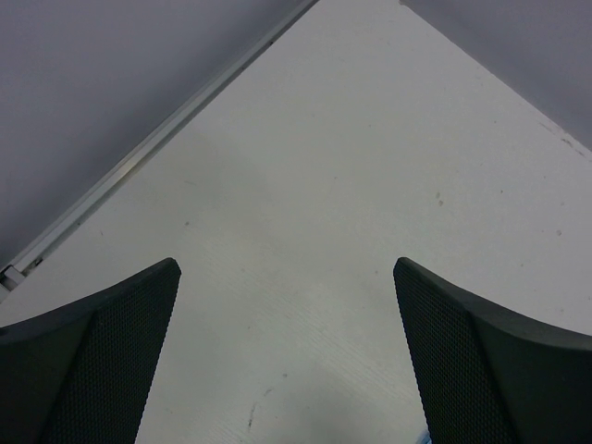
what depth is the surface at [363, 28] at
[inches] 20.8 inches.
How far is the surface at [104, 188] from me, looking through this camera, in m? 0.402 meters.
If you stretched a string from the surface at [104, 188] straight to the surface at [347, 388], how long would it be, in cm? 34.6 centimeters.
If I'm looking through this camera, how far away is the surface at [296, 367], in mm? 379 millimeters.
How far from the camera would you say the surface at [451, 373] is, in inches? 3.7 inches.
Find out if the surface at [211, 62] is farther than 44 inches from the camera No.
